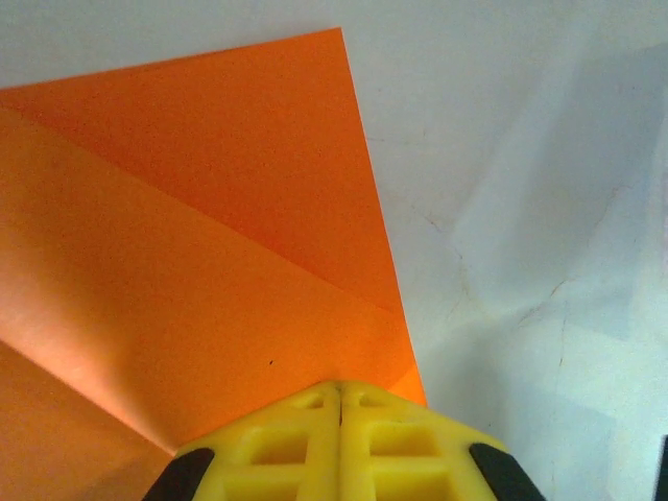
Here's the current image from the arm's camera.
A string stretched from point column 616, row 363 to point column 212, row 382 would measure 220 mm.
The estimated depth of point column 503, row 348 from the camera is 137 mm.
By my estimate, point column 212, row 382 is 73 mm from the camera.
In camera coordinates, point column 616, row 363 has a depth of 211 mm.
Point column 383, row 110 appears at a camera distance of 90 mm.
